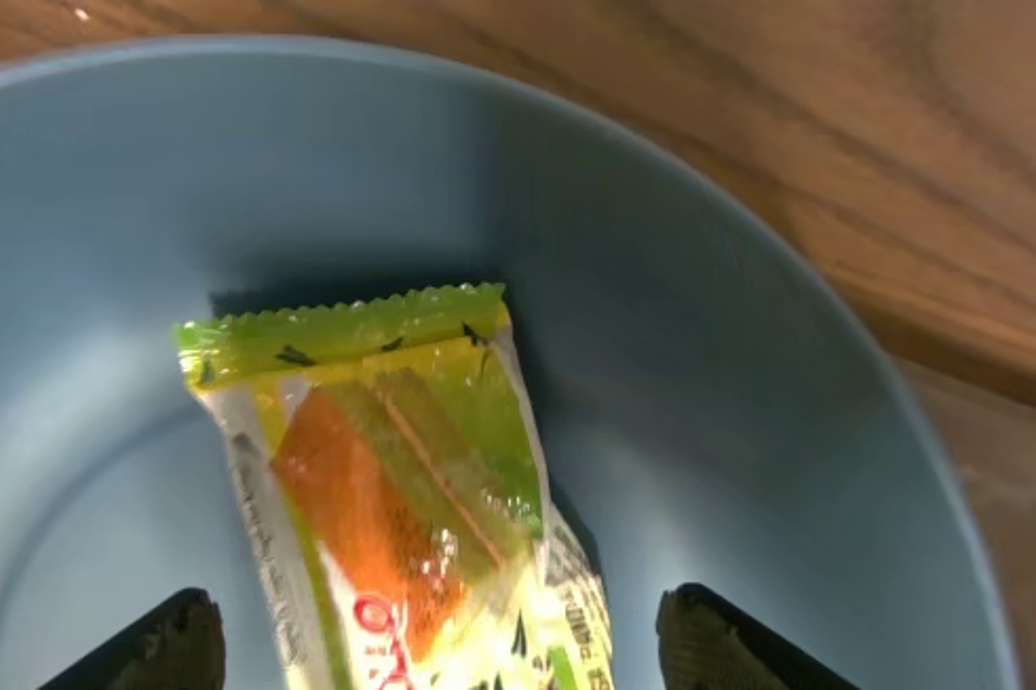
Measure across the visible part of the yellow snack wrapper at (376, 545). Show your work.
Actual size ≈ 5.0 cm
Edge pixels: (262, 582), (546, 493)
Size in the image = sqrt((546 - 262)^2 + (582 - 493)^2) = 298 px
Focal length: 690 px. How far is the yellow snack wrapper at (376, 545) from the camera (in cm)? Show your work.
Depth = focal length * actual size / size in the image = 690 * 5.0 / 298 = 11.6 cm
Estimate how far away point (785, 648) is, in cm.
7.3
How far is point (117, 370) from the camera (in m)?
0.122
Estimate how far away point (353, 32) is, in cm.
13.6
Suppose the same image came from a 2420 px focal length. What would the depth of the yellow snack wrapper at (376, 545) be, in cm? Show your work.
Depth = focal length * actual size / size in the image = 2420 * 5.0 / 298 = 40.6 cm
